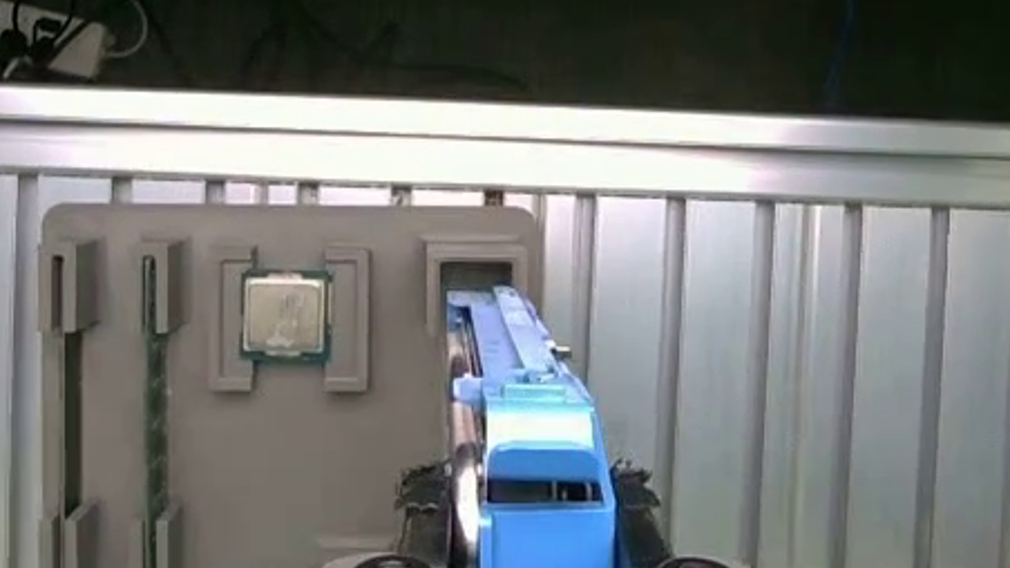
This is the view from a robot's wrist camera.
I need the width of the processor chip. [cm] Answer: 3.4
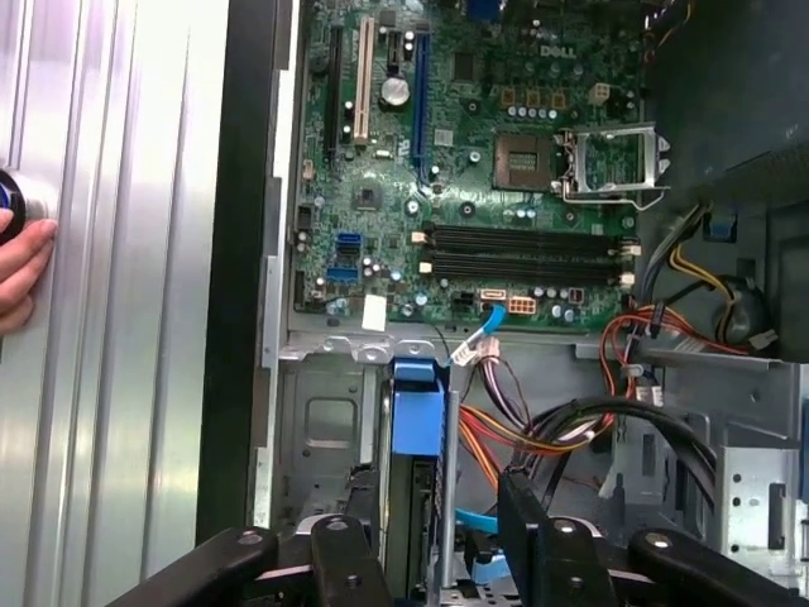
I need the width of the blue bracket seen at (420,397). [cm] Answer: 2.3
